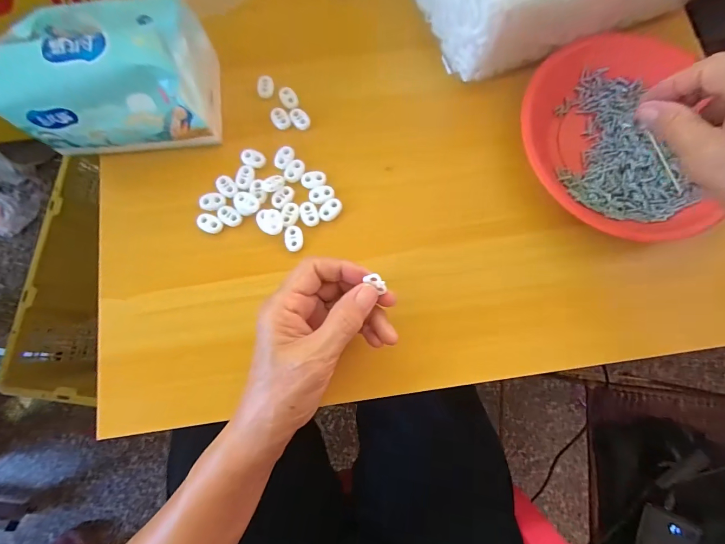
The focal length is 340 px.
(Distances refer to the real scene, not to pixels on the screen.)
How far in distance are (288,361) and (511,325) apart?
19.5 centimetres

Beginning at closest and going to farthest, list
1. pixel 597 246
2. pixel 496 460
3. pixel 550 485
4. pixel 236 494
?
pixel 236 494 < pixel 597 246 < pixel 496 460 < pixel 550 485

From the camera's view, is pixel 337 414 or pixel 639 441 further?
pixel 337 414

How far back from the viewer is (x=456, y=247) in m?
0.305

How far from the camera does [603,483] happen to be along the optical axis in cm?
44.1

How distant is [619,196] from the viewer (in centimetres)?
29.9

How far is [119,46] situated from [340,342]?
0.850 ft

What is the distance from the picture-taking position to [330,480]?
41.0 centimetres

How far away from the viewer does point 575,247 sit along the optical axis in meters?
0.291

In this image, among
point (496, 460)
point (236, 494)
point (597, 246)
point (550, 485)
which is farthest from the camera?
point (550, 485)

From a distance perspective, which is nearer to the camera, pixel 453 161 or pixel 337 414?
pixel 453 161

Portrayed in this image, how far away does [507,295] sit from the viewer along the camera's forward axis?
29.8 cm

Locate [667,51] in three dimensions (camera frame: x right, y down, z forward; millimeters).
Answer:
(309, -224, 344)

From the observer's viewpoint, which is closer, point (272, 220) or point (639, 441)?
point (272, 220)

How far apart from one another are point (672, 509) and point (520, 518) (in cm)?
19.6

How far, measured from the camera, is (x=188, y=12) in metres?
0.279

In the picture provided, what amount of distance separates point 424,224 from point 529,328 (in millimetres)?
127

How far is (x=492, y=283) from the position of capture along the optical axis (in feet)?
0.983

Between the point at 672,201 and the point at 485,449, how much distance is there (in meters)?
0.326

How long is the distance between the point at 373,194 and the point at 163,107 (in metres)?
0.182

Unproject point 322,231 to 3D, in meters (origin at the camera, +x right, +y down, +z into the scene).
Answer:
(-0.035, -0.036, 0.302)

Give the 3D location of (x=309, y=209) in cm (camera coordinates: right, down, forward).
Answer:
(-4.7, -5.6, 30.2)

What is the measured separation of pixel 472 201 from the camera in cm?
30.6
